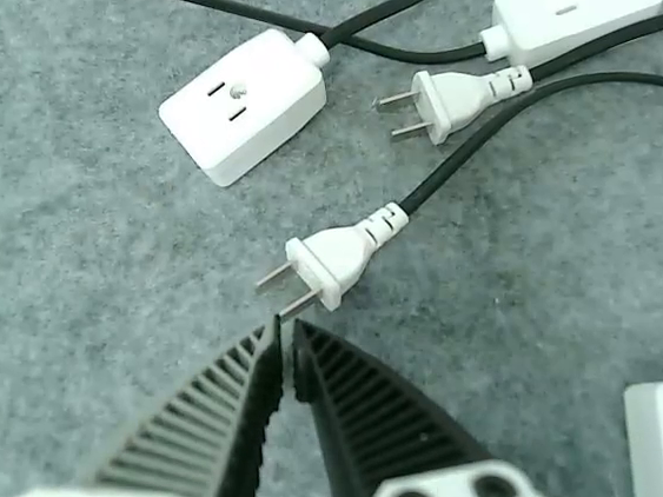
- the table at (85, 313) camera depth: 6 inches
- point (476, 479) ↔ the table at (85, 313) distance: 5 inches
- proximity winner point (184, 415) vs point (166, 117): point (184, 415)
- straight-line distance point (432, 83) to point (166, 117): 3 inches
